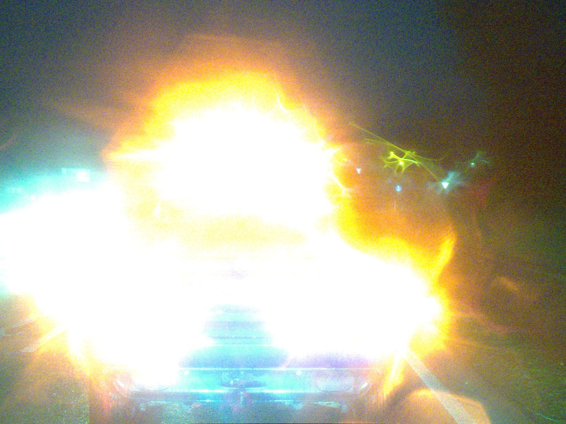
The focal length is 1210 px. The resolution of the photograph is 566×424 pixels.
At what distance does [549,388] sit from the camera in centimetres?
880

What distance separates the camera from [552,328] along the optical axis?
505 inches

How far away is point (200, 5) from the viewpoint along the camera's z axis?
21.0 feet

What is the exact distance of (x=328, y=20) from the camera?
6.42 meters

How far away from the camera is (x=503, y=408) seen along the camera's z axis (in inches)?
333

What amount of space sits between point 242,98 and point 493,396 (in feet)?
11.9

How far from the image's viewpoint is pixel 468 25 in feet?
128

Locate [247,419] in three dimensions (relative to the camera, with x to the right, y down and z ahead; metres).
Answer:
(-0.18, 1.07, 6.31)

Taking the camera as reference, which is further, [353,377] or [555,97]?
[555,97]

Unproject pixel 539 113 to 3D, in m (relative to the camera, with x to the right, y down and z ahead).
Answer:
(8.23, -3.12, 38.83)

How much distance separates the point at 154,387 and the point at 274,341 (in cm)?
69

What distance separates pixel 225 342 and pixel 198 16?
1741 millimetres

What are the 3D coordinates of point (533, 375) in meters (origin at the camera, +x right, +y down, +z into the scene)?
(1.93, 1.25, 9.31)

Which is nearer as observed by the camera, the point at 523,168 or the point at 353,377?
the point at 353,377

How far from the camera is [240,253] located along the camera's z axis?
642 centimetres

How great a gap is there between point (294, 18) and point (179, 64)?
2.20 feet

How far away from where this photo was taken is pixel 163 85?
6.42 meters

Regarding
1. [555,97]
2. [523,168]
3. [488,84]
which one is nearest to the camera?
[555,97]

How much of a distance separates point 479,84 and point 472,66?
5.74 ft

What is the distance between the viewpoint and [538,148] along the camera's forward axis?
3880cm

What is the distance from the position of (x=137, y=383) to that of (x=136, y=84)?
156 centimetres

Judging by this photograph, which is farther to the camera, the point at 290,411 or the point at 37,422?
the point at 37,422

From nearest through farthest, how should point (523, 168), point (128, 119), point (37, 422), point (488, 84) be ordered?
point (128, 119)
point (37, 422)
point (523, 168)
point (488, 84)
